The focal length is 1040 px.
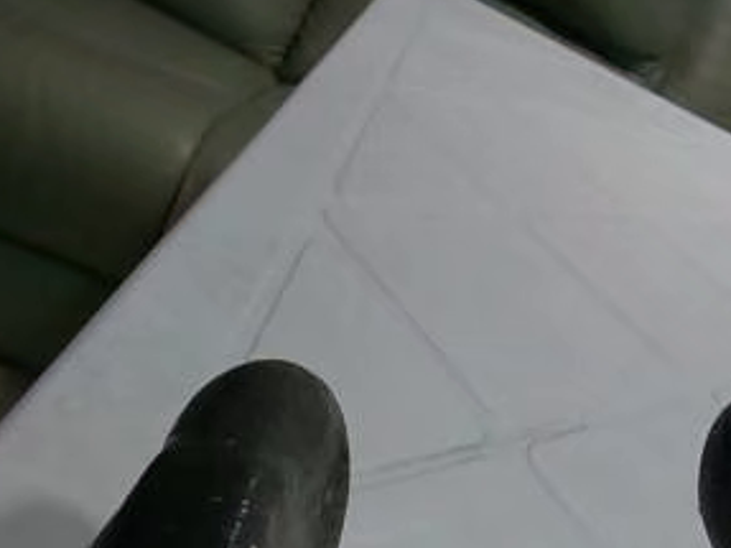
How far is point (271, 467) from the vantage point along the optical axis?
0.257 feet

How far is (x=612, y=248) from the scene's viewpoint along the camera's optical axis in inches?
17.61

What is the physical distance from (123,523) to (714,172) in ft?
2.277

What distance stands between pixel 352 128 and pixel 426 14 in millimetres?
276

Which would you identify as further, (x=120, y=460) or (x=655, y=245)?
(x=655, y=245)

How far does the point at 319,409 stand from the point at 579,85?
647 mm

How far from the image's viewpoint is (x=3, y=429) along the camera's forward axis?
0.188 meters

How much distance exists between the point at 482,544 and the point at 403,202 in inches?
7.12

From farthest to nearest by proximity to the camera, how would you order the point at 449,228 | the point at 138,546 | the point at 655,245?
the point at 655,245
the point at 449,228
the point at 138,546

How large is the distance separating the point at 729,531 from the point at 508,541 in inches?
5.06

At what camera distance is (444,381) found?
0.900ft

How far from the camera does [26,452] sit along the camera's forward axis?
0.605ft

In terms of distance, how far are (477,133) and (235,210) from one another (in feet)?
0.739

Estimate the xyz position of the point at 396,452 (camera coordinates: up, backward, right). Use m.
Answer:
(-0.041, -0.235, 0.007)

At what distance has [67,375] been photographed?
0.682 ft

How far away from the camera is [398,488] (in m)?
0.222

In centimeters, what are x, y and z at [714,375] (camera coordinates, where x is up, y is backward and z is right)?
(-3.7, -36.5, 12.7)

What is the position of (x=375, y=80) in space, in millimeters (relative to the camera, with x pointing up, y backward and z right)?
(92, -504, 6)

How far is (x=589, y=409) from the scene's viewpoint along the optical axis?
0.297 m

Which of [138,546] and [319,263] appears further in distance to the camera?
[319,263]

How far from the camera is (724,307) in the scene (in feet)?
1.465

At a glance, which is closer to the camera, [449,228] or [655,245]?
[449,228]

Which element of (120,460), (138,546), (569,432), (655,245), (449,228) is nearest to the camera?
(138,546)
